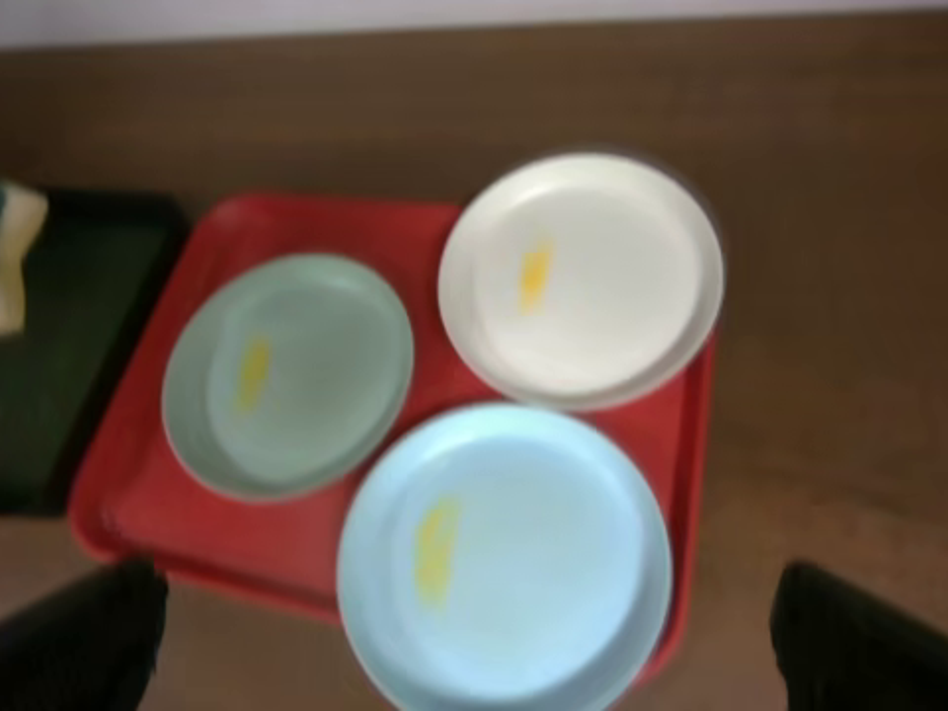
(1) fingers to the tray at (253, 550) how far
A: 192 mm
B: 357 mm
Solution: B
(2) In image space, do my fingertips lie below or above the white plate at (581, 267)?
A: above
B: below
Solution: B
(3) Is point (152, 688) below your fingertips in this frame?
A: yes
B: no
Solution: A
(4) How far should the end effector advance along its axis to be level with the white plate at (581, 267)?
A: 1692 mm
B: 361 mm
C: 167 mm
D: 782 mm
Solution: B
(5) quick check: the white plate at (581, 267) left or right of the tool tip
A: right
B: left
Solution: A
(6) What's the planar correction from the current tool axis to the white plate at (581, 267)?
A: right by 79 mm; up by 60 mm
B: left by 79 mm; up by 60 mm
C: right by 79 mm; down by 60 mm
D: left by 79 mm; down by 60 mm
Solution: C
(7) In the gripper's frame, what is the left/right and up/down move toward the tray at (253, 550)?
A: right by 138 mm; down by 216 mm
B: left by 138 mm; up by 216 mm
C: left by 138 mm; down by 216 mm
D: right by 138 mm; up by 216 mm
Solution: C
